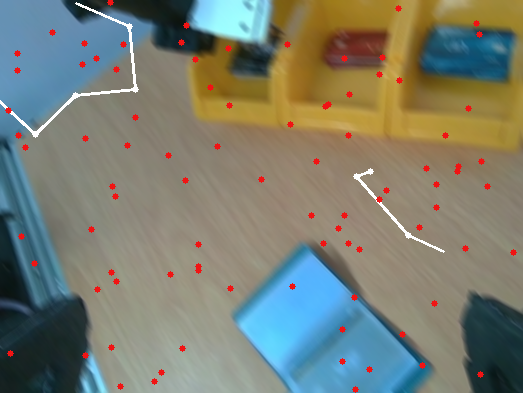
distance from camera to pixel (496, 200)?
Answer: 0.376 meters.
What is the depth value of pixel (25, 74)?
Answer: 0.688 meters.
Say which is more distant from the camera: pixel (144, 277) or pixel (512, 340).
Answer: Pixel (144, 277).
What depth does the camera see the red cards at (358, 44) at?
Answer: 0.496 meters.
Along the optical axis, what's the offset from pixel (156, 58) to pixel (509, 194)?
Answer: -0.269 meters.
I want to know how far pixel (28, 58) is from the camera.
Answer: 0.674 meters.
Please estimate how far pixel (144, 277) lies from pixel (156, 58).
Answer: 0.357 meters.
